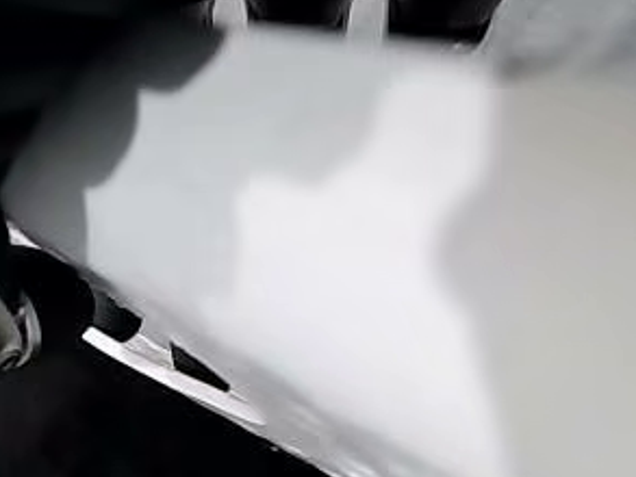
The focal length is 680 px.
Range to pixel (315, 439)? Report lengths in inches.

2.7

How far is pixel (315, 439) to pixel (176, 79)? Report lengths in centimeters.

3.7

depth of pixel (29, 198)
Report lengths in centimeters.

7.0

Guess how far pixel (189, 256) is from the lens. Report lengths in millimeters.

61

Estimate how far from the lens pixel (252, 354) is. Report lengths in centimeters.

6.2

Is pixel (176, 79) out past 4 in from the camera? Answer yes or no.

No.

